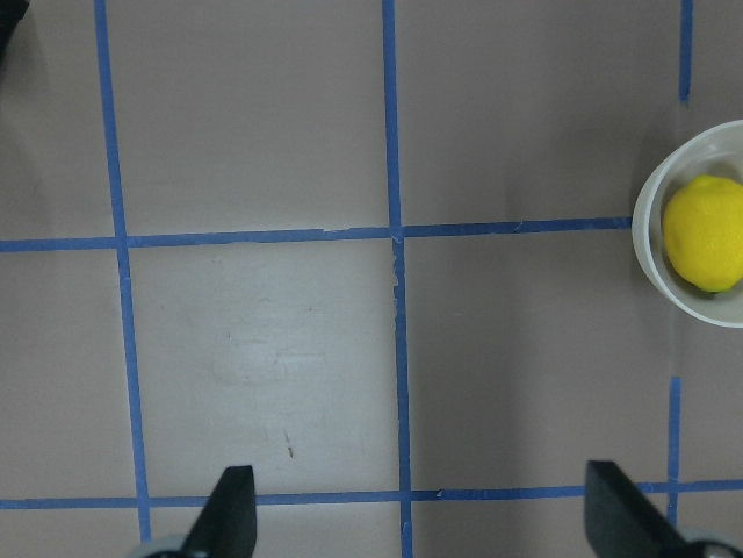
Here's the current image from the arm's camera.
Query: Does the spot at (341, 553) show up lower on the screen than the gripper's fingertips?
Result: Yes.
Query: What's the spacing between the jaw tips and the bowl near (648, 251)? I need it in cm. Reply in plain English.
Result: About 30.9 centimetres straight-line.
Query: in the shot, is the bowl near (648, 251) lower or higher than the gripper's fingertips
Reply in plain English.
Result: The bowl near (648, 251) is higher in the shot.
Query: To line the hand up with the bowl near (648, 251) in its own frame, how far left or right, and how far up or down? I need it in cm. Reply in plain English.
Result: Move 18.5 centimetres right and 5.2 centimetres up.
